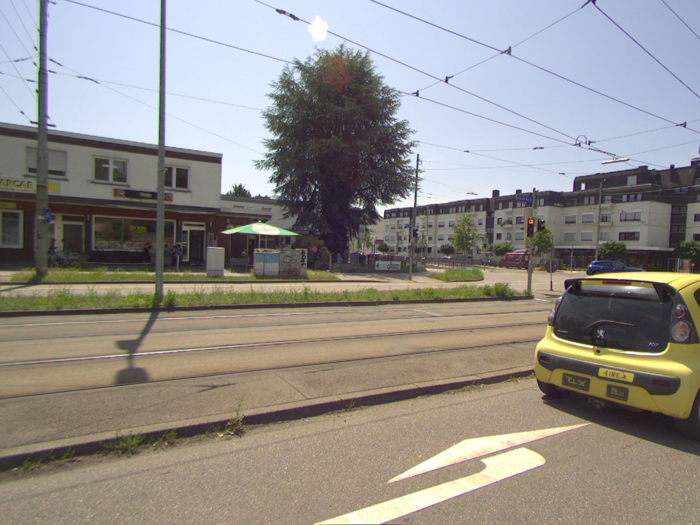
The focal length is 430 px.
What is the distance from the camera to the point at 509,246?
7462 centimetres

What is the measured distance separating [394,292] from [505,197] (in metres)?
72.2

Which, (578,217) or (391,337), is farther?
(578,217)

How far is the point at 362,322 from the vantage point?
890 centimetres

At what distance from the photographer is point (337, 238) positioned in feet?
127

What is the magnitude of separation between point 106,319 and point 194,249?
2592cm

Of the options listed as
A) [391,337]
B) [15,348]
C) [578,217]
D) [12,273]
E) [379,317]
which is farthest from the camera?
[578,217]

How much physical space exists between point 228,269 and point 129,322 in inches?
649

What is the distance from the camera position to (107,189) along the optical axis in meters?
24.4

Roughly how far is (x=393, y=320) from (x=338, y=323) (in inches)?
52.2

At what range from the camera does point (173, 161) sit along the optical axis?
26004mm

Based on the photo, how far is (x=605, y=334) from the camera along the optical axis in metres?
4.25

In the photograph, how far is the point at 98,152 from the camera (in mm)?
24216

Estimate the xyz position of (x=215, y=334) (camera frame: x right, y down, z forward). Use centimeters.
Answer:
(-225, 115, 732)

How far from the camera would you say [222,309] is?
10163 millimetres

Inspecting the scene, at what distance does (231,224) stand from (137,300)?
21.7m

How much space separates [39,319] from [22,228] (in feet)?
66.8

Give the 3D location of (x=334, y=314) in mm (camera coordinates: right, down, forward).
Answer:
(-353, 1153, 9874)

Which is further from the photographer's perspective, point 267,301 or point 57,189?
point 57,189

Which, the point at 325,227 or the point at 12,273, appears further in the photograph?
the point at 325,227

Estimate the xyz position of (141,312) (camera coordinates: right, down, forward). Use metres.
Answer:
(-4.41, 1.02, 9.26)

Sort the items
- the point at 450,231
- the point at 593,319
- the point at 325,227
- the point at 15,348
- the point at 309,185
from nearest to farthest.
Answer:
1. the point at 593,319
2. the point at 15,348
3. the point at 325,227
4. the point at 309,185
5. the point at 450,231

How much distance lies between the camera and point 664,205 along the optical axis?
63148 mm
